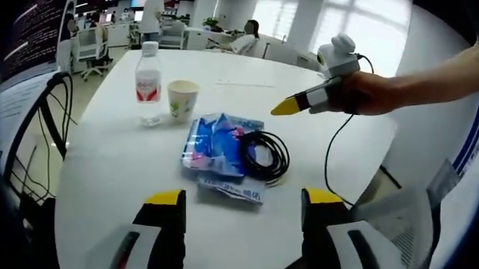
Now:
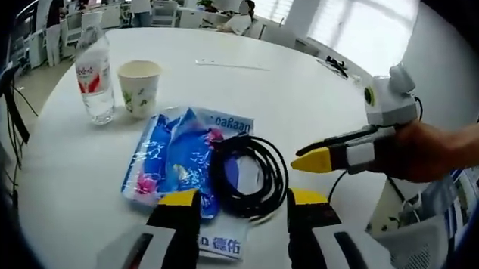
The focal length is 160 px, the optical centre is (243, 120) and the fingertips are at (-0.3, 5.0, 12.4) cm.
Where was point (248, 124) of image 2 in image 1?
[260, 125]
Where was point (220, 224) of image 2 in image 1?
[247, 183]
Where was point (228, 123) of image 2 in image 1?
[247, 124]
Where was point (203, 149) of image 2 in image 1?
[232, 140]
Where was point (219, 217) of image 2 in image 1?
[246, 179]
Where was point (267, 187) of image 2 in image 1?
[275, 163]
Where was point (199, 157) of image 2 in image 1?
[230, 144]
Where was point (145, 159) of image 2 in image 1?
[195, 144]
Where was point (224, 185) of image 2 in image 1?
[247, 160]
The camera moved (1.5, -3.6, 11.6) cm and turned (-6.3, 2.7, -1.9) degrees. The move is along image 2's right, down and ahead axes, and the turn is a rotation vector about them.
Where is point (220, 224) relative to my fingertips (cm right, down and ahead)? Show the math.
In image 1: (247, 183)
Lens distortion: too large to triangulate
Depth ≈ 14.6 cm
Right of the camera ≈ -2.5 cm
Down from the camera ≈ 11.2 cm
From the fingertips = (right, down, depth) - fingertips = (-2.5, 11.2, 14.6) - (-0.3, 5.0, 12.4) = (-2.2, 6.2, 2.2) cm
Between the fingers? no
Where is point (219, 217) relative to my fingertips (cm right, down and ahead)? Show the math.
In image 1: (246, 179)
Lens distortion: too large to triangulate
Depth ≈ 15.3 cm
Right of the camera ≈ -2.7 cm
Down from the camera ≈ 10.9 cm
From the fingertips = (right, down, depth) - fingertips = (-2.7, 10.9, 15.3) - (-0.3, 5.0, 12.4) = (-2.4, 5.9, 2.9) cm
Between the fingers? no
